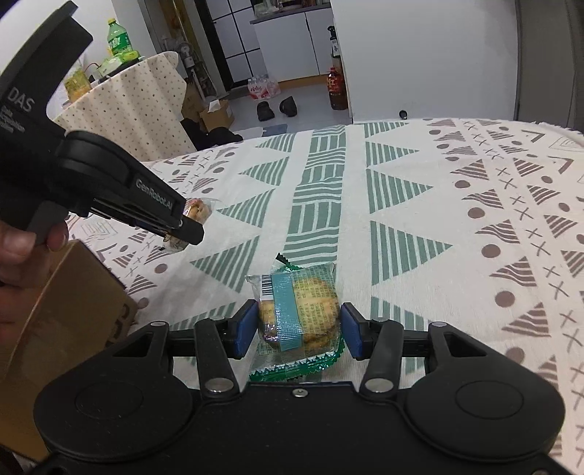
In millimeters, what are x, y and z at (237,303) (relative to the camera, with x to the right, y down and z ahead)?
(-53, 53, 225)

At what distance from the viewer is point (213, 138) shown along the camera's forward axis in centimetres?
144.5

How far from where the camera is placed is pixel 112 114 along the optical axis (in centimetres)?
60.3

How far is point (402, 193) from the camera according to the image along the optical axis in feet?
0.885

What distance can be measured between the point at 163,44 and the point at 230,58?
2.723 ft

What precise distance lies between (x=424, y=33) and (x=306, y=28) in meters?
1.429

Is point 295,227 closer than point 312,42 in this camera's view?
Yes

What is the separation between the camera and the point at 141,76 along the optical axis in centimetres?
61.5

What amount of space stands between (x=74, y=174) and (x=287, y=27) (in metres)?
2.564

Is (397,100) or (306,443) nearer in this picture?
(306,443)

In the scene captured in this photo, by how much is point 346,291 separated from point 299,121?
1.658m

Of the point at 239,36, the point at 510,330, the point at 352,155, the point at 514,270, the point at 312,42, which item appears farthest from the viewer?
the point at 239,36

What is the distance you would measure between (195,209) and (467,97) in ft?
4.704

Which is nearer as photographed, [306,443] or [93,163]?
[306,443]

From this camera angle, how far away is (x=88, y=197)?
114mm

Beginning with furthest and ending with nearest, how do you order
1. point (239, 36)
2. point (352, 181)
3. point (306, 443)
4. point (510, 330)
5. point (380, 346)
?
point (239, 36), point (352, 181), point (510, 330), point (380, 346), point (306, 443)

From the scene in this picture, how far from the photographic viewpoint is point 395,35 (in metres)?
0.924

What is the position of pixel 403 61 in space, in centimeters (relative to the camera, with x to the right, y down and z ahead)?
(48.9, -84.2, 100.9)

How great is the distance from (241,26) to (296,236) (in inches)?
123.94

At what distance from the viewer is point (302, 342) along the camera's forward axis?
0.124 m

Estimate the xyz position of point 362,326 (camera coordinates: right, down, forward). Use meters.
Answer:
(0.025, 0.034, 0.102)

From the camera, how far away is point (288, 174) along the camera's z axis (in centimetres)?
35.4

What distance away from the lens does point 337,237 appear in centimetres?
25.1
